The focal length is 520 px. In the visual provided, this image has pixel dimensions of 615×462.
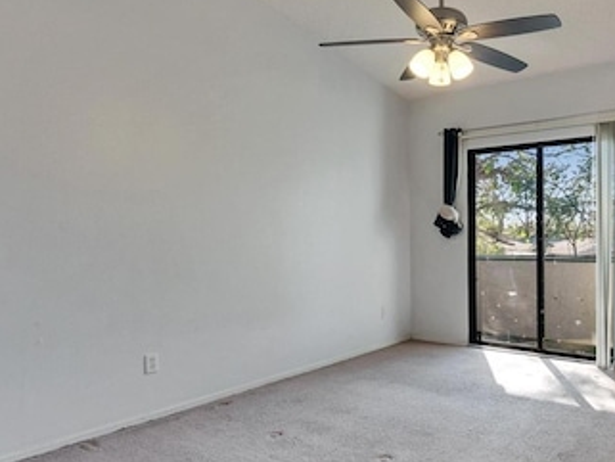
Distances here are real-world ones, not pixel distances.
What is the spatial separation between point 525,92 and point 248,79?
2.61 m

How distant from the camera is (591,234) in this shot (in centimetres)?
442

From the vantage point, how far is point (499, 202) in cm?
512

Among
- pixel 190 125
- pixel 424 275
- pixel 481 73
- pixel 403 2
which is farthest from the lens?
pixel 424 275

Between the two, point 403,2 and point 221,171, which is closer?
point 403,2

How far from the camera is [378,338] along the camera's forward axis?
539 cm

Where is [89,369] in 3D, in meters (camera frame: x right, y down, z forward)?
(-1.26, 0.84, 3.53)

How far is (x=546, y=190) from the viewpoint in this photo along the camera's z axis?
4719 millimetres

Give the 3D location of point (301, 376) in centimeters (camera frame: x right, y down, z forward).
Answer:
(0, 124, 454)

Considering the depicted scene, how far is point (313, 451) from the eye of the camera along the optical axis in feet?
9.69

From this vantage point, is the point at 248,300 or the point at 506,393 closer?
the point at 506,393

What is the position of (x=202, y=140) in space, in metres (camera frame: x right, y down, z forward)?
(-0.71, -0.66, 4.04)

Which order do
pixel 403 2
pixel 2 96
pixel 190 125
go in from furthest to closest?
pixel 190 125 > pixel 2 96 > pixel 403 2

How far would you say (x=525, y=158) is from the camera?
4.90 meters

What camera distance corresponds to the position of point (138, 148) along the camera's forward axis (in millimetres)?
3748

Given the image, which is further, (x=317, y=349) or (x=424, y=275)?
(x=424, y=275)

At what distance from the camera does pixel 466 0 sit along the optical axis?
3580mm

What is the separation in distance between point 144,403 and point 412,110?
3.91 metres

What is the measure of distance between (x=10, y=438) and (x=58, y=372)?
38cm

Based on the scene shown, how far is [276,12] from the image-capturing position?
4459 mm

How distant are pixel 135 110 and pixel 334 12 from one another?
1.74 meters

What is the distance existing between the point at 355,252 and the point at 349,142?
3.55 ft

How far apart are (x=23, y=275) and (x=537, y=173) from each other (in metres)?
4.18
